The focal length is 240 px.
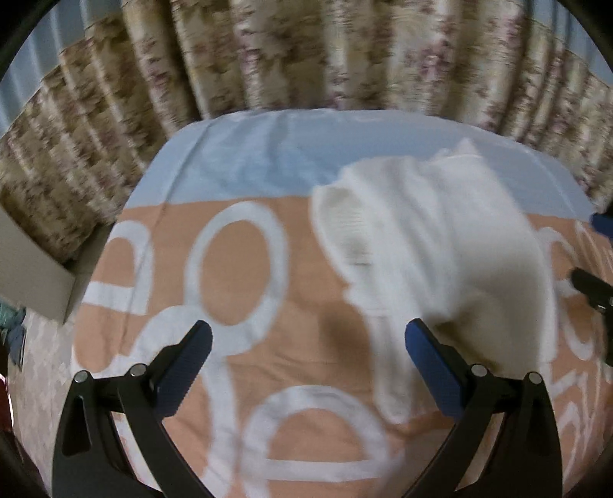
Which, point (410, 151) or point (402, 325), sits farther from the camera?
point (410, 151)

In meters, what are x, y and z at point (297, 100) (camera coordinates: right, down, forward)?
(-0.026, -0.425, 0.562)

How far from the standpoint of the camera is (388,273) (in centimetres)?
17.4

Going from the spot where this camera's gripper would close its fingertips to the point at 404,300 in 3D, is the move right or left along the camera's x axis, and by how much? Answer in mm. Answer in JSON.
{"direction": "right", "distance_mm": 73}

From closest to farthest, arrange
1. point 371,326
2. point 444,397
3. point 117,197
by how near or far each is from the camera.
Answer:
point 444,397 → point 371,326 → point 117,197

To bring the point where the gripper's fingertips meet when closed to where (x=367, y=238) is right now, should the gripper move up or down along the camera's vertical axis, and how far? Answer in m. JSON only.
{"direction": "up", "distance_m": 0.046}

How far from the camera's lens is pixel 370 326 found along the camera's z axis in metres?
0.174

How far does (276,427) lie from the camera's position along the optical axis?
13.4cm

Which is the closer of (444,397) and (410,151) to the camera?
(444,397)

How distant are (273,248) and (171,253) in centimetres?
11.1

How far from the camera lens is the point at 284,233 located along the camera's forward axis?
0.226 m

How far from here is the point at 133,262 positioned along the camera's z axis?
212mm

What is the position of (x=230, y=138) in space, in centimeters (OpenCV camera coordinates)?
(-11.9, -17.5, 32.2)

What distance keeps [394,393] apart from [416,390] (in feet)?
0.057

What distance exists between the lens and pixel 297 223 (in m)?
0.233

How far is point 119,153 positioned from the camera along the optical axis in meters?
0.586

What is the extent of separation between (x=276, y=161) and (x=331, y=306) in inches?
7.90

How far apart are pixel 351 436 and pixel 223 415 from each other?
0.313 feet

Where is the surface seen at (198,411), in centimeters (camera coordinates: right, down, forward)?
(-8.5, 12.5, 13.8)

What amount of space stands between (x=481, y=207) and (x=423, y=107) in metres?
0.457

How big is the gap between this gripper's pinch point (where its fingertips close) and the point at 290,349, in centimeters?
5.6

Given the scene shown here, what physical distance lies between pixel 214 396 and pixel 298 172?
0.829ft

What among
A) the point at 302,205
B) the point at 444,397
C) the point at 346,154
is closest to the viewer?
the point at 444,397

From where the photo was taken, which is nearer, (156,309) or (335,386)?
(335,386)

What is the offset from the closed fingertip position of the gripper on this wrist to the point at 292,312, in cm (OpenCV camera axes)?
(-1.2, 1.4, 5.4)

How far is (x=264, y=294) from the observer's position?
19.4 cm

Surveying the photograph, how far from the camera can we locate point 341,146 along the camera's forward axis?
305 millimetres
